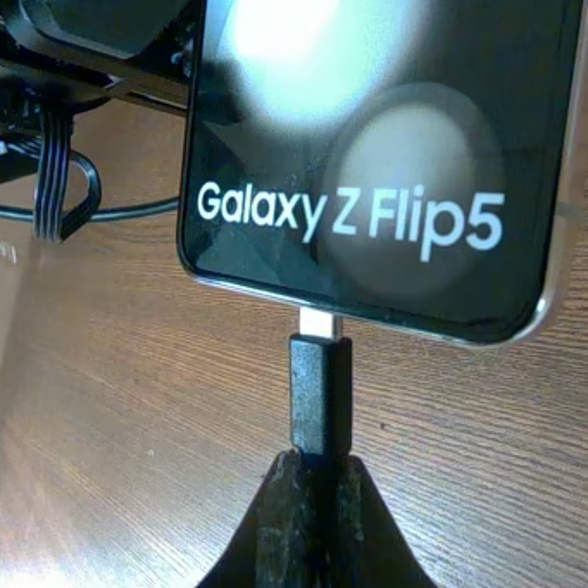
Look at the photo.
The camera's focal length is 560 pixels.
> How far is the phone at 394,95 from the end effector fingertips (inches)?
2.5
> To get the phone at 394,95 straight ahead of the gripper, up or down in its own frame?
up
